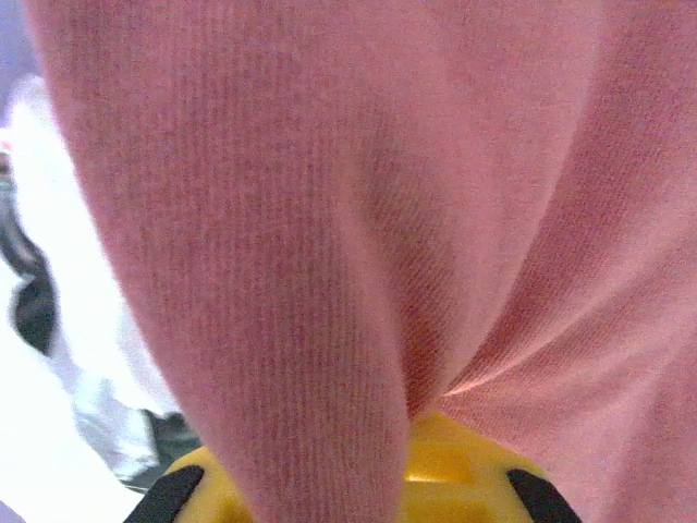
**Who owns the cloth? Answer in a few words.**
Can't tell from the photo.

**At what distance from the camera does the spot at pixel (28, 308) appear?**
24.8 centimetres

**Which of the spot at pixel (494, 452) and the spot located at (38, 414) is the camera farther from?**
the spot located at (38, 414)

**The spot at pixel (461, 440) and the spot at pixel (31, 236): which of them is farther from the lens?**
the spot at pixel (31, 236)

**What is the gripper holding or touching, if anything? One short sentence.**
The gripper is pinching a pink cloth.

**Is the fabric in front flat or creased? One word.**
Creased

